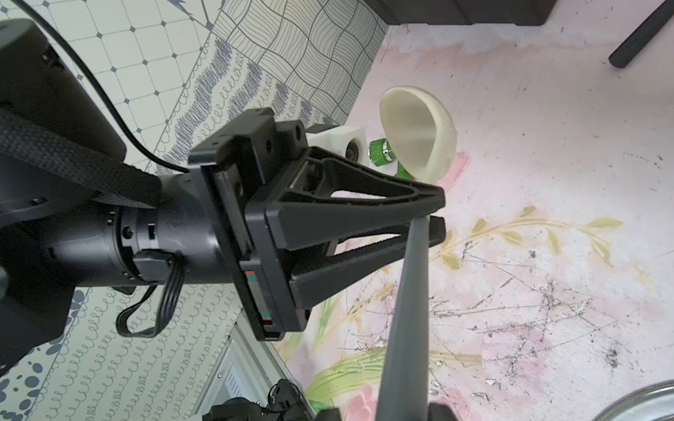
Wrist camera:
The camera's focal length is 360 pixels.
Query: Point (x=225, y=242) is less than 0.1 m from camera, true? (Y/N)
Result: N.
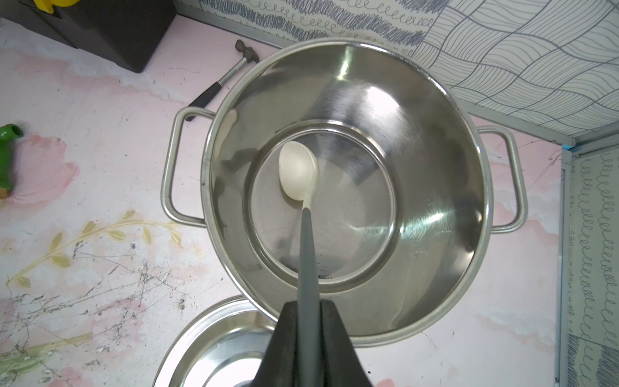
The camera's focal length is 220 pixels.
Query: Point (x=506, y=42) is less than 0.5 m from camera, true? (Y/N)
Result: Y.
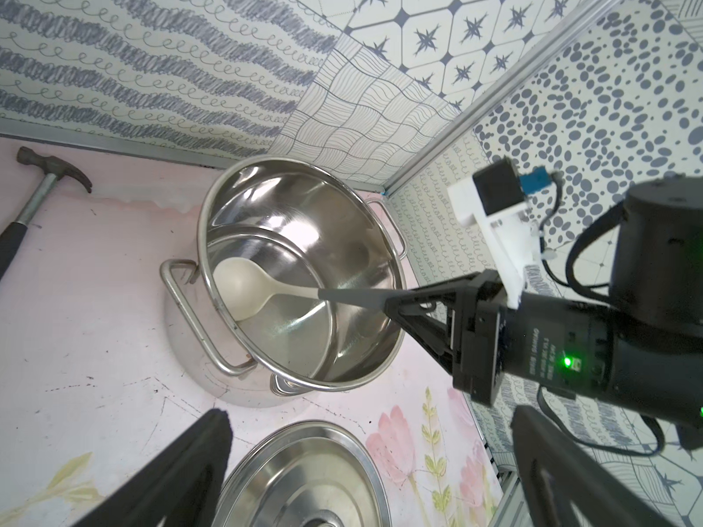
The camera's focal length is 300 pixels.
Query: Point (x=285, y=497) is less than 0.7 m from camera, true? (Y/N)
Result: Y.
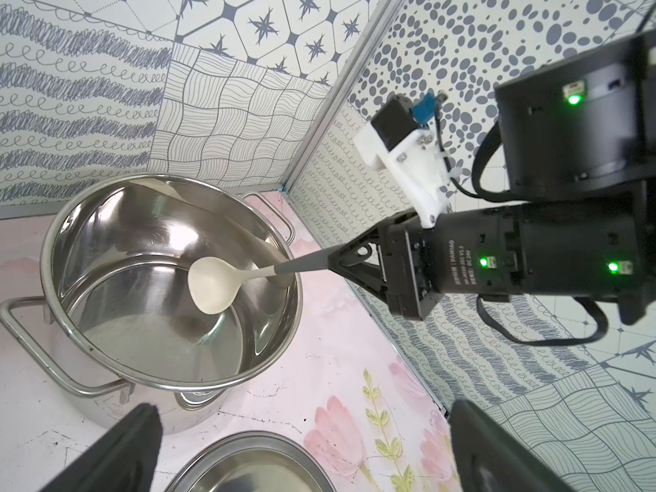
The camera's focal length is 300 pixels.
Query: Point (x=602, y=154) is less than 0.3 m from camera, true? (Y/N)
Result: Y.
